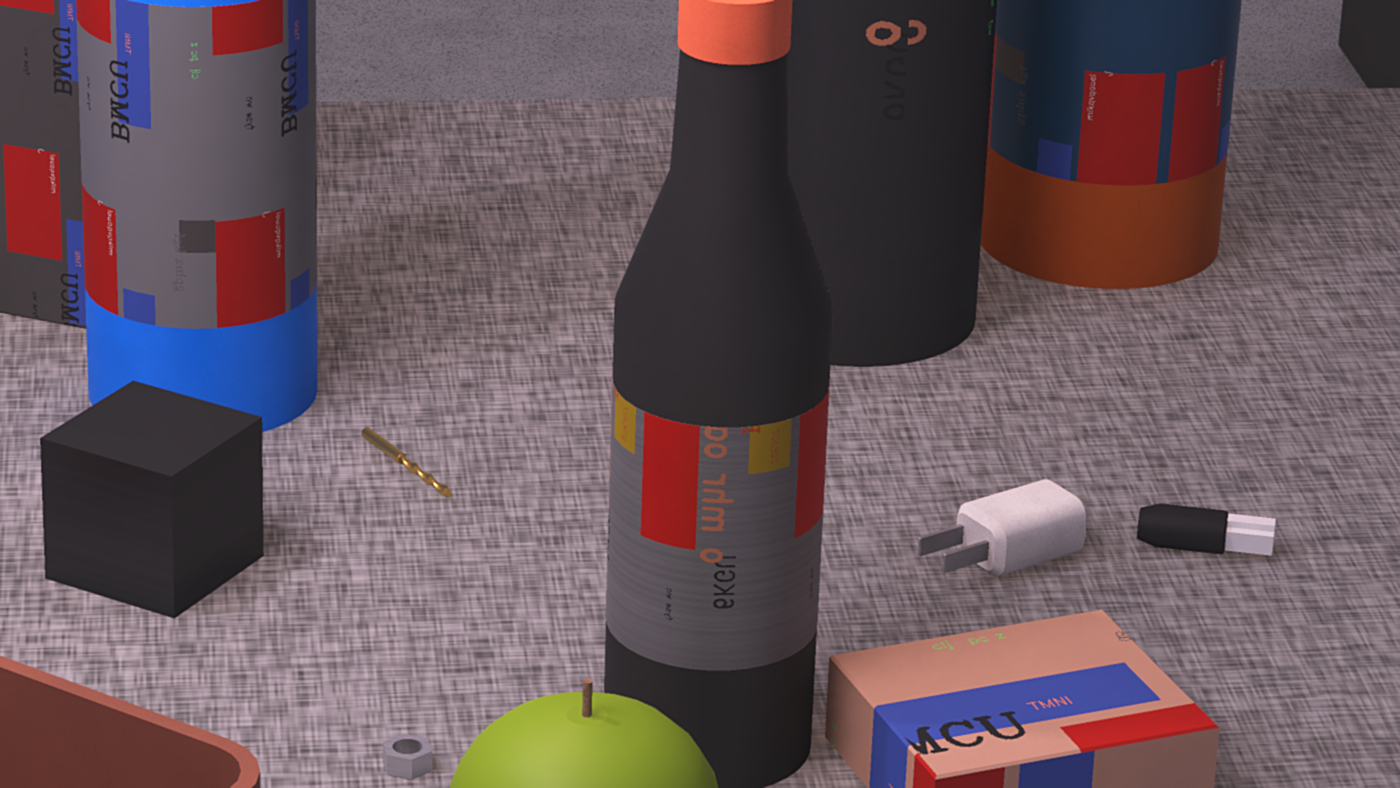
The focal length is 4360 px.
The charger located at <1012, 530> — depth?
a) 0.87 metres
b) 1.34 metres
b)
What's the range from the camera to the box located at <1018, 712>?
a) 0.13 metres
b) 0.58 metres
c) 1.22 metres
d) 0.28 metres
c)
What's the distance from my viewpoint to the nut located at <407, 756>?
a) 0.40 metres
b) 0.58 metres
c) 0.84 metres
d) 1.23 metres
d)
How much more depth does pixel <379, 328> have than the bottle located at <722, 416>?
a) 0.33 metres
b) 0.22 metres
a)
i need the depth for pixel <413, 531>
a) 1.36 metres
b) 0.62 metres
a)
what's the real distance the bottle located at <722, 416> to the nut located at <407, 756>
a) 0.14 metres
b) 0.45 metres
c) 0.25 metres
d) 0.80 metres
a)
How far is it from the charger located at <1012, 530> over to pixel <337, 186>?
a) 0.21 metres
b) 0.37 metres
b)
